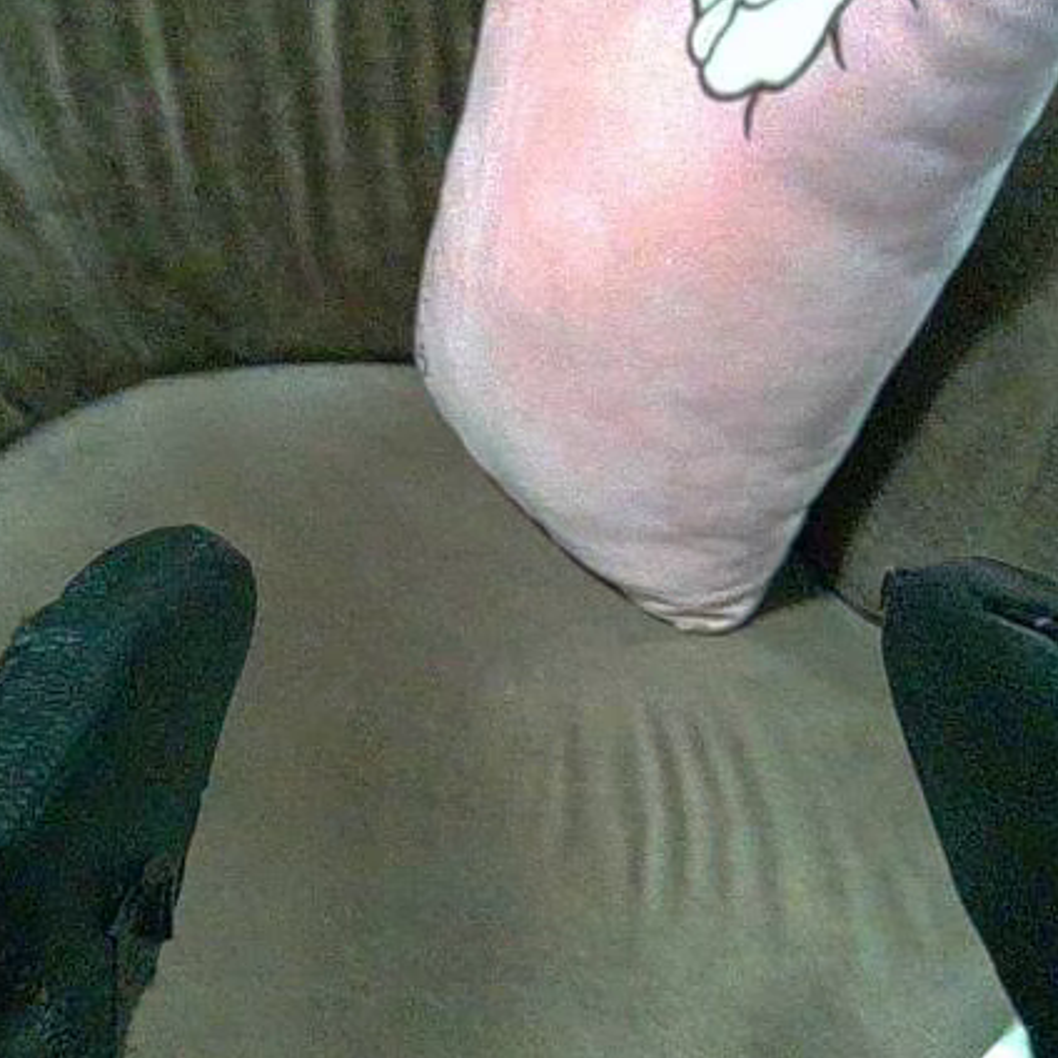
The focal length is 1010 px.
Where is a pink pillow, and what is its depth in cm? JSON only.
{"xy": [744, 126], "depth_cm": 35.1}
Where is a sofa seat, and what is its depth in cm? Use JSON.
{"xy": [540, 844], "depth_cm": 44.5}
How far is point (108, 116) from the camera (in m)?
0.562
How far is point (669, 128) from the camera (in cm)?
37.0
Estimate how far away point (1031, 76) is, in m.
0.317
